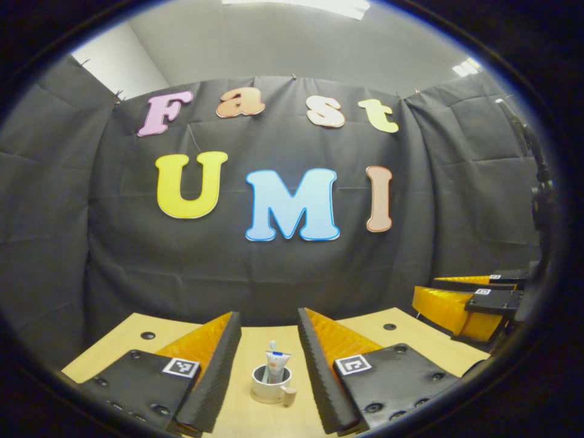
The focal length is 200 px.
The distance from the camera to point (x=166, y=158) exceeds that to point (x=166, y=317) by 136 millimetres.
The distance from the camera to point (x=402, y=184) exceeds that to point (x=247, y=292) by 151 millimetres.
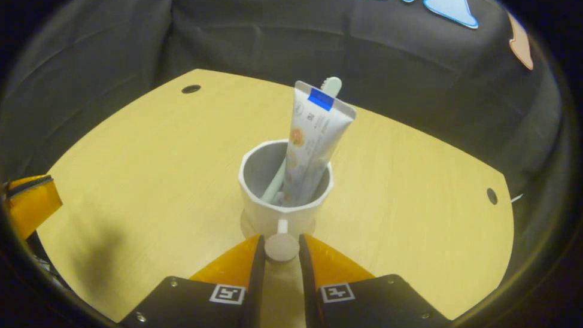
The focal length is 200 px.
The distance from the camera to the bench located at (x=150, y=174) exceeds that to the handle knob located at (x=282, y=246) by 149 millimetres.
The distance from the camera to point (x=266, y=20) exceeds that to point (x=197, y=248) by 199 millimetres.
